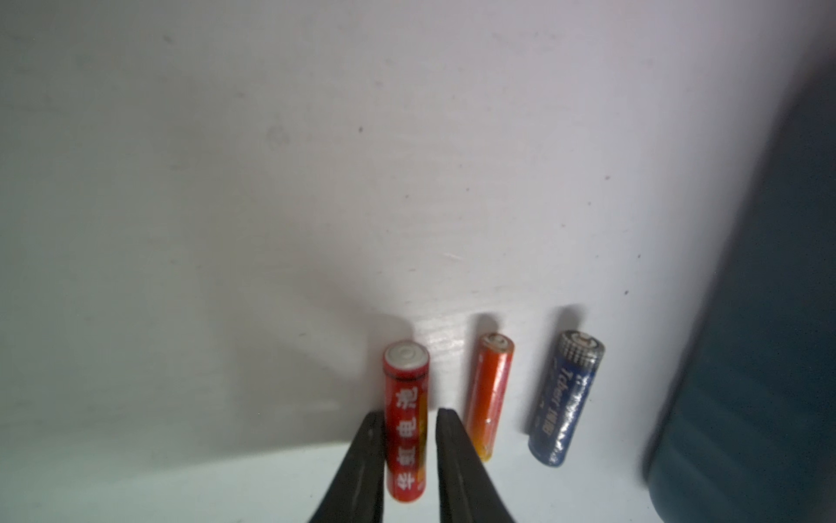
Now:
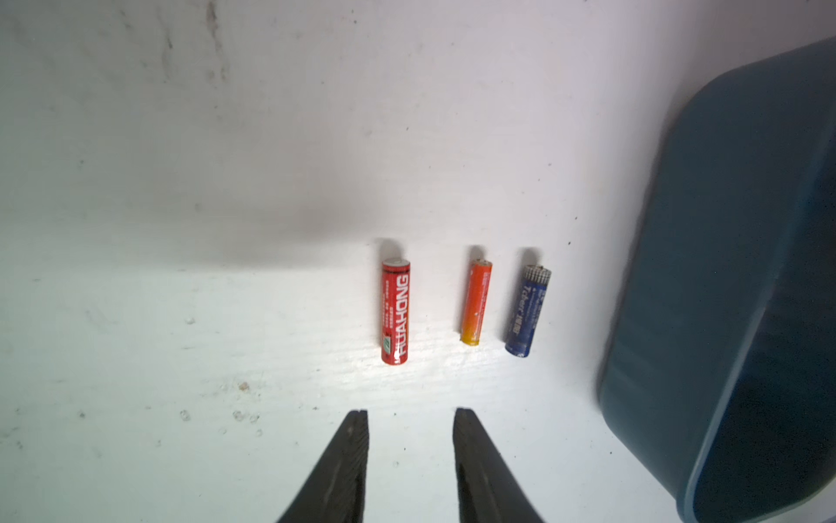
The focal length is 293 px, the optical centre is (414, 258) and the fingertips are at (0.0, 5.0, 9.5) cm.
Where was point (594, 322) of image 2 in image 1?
[650, 389]
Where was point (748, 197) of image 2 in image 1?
out of view
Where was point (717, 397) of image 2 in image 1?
out of view
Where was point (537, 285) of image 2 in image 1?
[582, 370]
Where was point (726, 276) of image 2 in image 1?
out of view
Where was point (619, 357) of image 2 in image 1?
[686, 440]
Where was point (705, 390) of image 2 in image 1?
out of view
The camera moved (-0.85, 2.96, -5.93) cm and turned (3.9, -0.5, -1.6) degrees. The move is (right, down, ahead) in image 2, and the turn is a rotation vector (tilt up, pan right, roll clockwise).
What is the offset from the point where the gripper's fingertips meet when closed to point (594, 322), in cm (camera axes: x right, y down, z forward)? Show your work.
Match in image 1: (650, 389)
Lens distortion: small
Without the rotation = (650, 389) rotated by (-3.9, 0.5, 1.6) degrees = (658, 422)
Parallax in y = 422 - 322 = 100 px
Pixels from centre = 422 - 258 = 164 px
Depth = (focal length × move down - pixels from centre × move ahead) / parallax = (293 × 2.96 - 164 × (-5.93)) / 100 = (867.28 - (-972.52)) / 100 = 1839.8 / 100 = 18.4 cm
Right of the camera ≈ 11.3 cm
Down from the camera ≈ 3.8 cm
From the fingertips = (right, down, depth) - fingertips = (11.3, 3.8, 18.4) - (0.0, 5.0, 9.5) = (11.3, -1.2, 8.9) cm
Between the fingers? no
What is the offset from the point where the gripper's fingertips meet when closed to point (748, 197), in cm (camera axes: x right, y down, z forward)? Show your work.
Match in image 1: out of view, so can't triangulate
Estimated depth ≈ 12.5 cm
Right of the camera = (x - centre x) × depth / focal length = (748 - 414) × 12.5 / 293 = 14.2 cm
Down from the camera = (y - centre y) × depth / focal length = (197 - 258) × 12.5 / 293 = -2.6 cm
From the fingertips = (right, down, depth) - fingertips = (14.2, -2.6, 12.5) - (0.0, 5.0, 9.5) = (14.2, -7.6, 3.0) cm
Between the fingers? no
